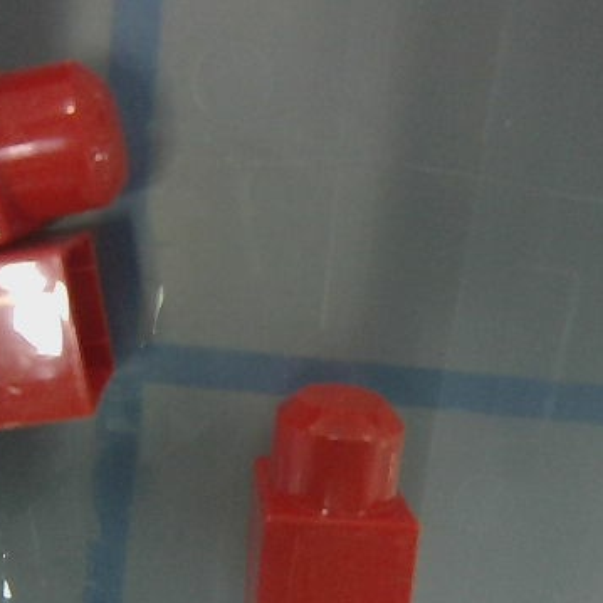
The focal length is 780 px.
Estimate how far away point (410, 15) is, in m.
0.163
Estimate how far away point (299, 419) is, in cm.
15.7
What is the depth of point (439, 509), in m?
0.194
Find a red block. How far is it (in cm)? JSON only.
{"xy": [331, 550], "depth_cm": 15.0}
